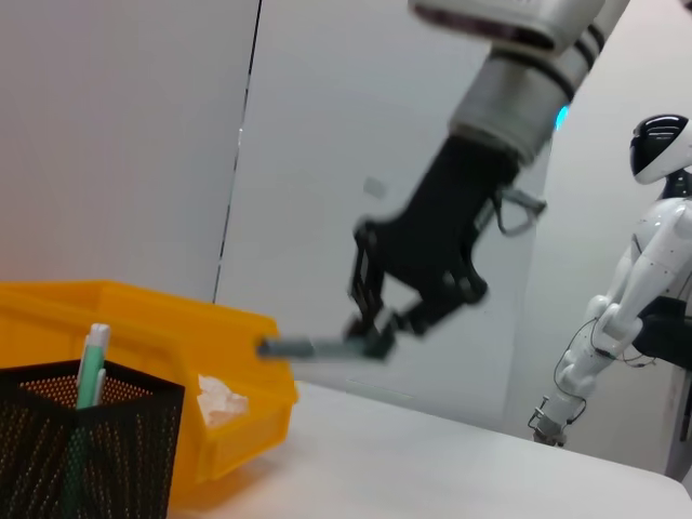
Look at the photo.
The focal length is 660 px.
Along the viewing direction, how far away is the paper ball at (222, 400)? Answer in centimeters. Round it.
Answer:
I'd estimate 50 cm.
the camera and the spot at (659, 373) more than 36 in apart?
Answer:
yes
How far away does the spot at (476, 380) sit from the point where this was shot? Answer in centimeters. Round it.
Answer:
About 80 cm from the camera.
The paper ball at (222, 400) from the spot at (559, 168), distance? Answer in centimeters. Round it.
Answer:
Close to 202 cm.
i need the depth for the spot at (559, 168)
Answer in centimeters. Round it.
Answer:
Close to 229 cm.
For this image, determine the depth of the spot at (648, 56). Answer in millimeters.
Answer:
Maybe 2214 mm.
